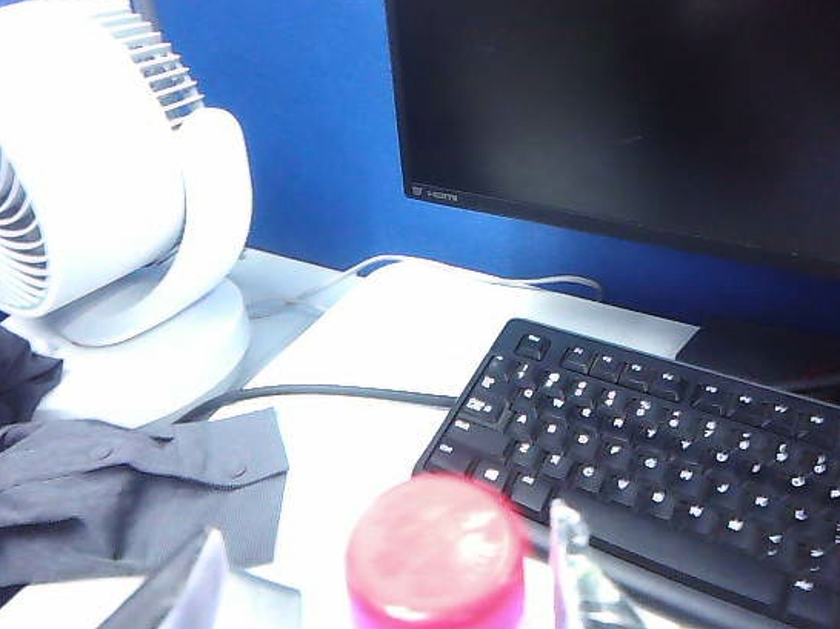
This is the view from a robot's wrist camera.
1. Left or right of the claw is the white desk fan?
left
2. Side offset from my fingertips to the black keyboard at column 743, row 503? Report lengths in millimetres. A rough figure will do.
157 to the right
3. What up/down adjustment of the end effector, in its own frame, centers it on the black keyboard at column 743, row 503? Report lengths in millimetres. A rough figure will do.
217 down
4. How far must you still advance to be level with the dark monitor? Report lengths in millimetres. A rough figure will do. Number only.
267
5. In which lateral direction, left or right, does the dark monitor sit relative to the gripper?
right
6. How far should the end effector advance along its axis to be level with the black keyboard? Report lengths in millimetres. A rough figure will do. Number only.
186
